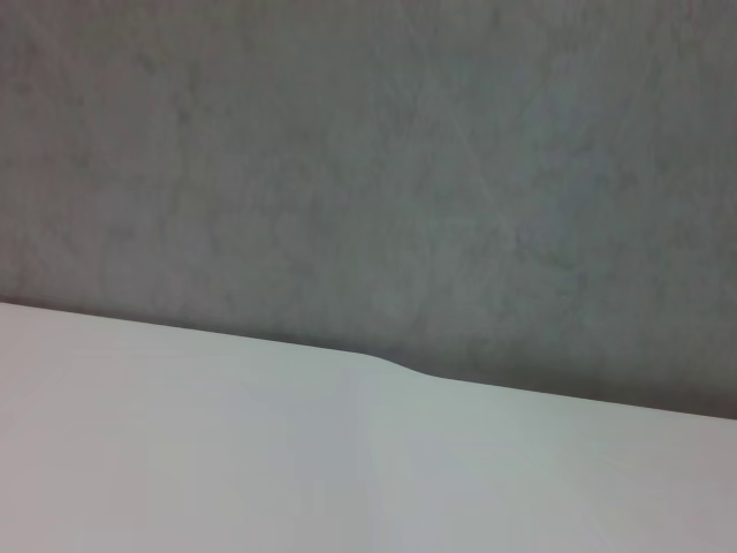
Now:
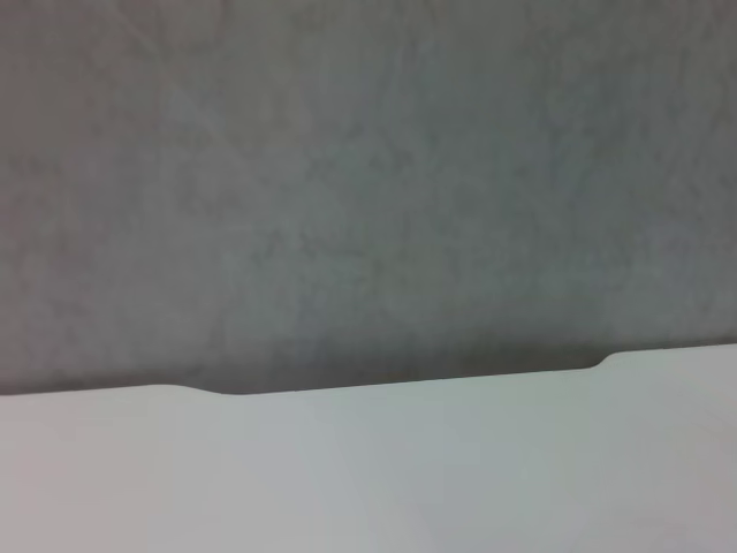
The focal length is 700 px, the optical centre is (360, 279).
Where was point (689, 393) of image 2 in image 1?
out of view
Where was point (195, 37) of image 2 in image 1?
[461, 42]
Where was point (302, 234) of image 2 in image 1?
[516, 236]
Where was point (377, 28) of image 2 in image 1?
[625, 53]
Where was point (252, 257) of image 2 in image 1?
[467, 250]
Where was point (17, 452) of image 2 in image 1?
[251, 377]
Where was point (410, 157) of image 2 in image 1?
[634, 179]
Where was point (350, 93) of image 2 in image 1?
[588, 110]
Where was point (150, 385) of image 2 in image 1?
[354, 353]
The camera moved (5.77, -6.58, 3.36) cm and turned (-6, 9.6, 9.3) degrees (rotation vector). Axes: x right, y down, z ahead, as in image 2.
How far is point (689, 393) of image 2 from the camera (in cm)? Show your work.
Same point in image 1: out of view, so can't triangulate
Depth by eye ≈ 56.3 cm
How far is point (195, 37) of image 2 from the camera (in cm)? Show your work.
Same point in image 1: (461, 42)
Lens distortion: small
Without the rotation = (461, 42) rotated by (6, -9.6, -9.3) degrees = (298, -46)
Disparity in x = 298 - 195 = 103 px
Pixels from centre = 298 - 360 = -62 px
Depth = (focal length × move right - pixels from centre × move ahead) / disparity = (700 × 5.77 - (-62) × 3.36) / 103 = (4039 - (-208.32)) / 103 = 4247.32 / 103 = 41.2 cm
